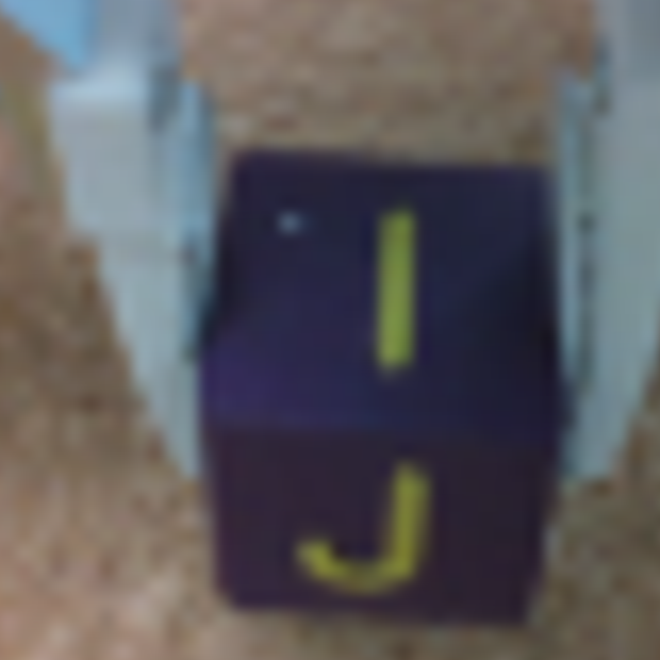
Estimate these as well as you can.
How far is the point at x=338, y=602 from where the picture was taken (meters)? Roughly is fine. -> 0.22 meters
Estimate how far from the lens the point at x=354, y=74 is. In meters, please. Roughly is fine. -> 0.28 meters
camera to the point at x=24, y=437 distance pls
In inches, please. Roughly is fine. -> 9 inches
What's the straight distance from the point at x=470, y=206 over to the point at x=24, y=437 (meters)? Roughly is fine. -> 0.08 meters
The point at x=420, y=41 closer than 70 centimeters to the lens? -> yes
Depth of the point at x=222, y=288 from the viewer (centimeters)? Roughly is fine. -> 19 centimeters
